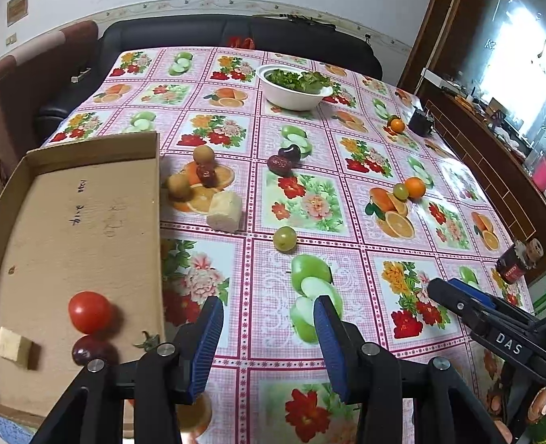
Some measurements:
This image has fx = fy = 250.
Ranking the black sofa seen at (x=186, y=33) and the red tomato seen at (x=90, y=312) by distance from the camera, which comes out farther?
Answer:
The black sofa.
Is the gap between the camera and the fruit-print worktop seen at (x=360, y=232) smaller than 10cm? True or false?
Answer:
False.
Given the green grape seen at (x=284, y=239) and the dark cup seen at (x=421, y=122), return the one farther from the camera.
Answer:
The dark cup.
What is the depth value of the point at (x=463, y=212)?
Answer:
35.9cm.
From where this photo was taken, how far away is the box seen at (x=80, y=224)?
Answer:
19.6cm.
